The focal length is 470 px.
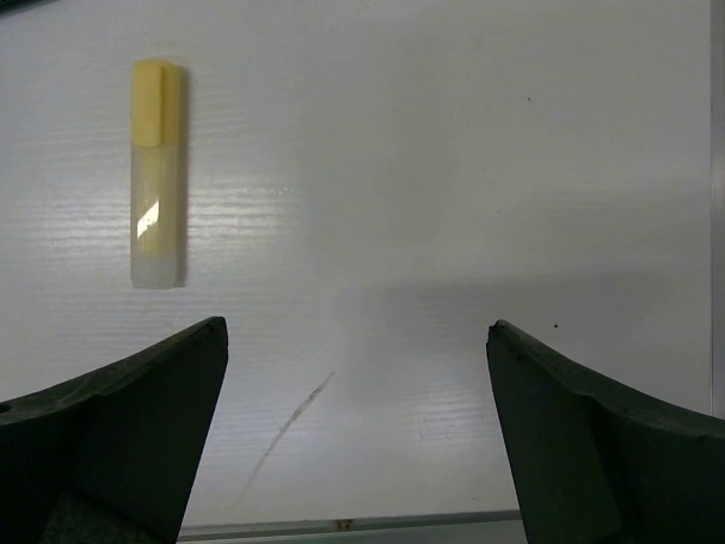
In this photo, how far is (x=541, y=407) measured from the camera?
9.9 cm

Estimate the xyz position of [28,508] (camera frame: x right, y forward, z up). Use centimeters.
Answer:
(-4.7, 6.7, -3.3)

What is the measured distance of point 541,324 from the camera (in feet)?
0.84

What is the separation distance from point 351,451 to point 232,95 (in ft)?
0.68

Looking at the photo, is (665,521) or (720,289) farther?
(720,289)

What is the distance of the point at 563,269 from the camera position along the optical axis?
251 mm

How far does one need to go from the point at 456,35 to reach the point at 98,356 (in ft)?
0.86

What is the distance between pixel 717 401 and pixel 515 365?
218 mm

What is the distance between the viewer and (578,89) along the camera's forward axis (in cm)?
24.2

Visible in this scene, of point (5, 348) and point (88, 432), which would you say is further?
point (5, 348)

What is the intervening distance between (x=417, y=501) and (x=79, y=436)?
0.23 m

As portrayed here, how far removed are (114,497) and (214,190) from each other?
19.1 centimetres

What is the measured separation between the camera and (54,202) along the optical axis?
25.9 centimetres

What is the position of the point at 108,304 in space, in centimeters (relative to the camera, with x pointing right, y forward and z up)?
(-14.2, 26.3, -1.8)

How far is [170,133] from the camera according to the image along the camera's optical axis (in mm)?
241

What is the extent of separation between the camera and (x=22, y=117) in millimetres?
255

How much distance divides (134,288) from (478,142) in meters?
0.20

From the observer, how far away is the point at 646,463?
6.1 cm

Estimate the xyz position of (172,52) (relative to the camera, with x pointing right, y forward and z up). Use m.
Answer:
(-0.101, 0.249, 0.117)

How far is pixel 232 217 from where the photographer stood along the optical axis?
256 mm

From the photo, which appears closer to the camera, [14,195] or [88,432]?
[88,432]
